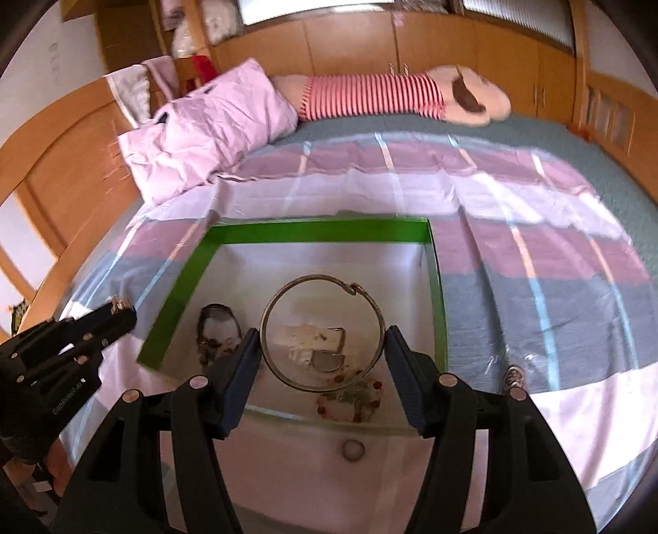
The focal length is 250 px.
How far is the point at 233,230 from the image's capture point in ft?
1.023

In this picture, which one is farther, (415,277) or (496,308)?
(415,277)

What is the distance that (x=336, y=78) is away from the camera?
2.573 ft

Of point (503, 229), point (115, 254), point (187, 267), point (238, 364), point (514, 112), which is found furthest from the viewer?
point (514, 112)

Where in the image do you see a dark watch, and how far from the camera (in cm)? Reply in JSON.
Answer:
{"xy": [216, 324], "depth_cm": 29.2}

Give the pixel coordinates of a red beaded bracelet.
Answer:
(350,401)

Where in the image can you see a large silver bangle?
(323, 330)

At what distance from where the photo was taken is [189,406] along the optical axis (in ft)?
0.202

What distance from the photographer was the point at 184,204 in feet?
1.804

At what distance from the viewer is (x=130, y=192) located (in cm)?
58.3

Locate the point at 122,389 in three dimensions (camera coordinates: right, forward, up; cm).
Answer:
(-27.7, 23.4, -16.7)

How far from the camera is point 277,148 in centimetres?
65.5

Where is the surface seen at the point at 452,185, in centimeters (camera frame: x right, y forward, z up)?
(22.7, 39.2, 14.6)

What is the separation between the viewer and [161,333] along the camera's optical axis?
22.8 centimetres

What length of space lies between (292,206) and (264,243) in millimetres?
147

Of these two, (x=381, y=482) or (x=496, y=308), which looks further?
(x=496, y=308)

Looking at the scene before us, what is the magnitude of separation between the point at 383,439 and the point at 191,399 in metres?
0.184

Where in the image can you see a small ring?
(353, 449)

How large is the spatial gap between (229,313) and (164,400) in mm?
219

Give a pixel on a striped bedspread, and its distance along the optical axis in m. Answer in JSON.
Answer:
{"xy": [513, 229], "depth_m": 0.314}

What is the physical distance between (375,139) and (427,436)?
672mm

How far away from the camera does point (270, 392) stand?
0.228 metres

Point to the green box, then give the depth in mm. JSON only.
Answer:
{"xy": [180, 296], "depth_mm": 261}
